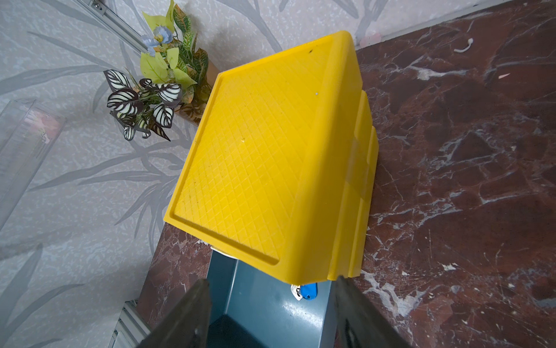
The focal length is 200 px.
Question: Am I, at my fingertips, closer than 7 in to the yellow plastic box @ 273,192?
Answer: Yes.

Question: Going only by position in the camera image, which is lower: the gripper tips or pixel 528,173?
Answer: The gripper tips.

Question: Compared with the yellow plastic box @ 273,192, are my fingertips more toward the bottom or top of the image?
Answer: Bottom.

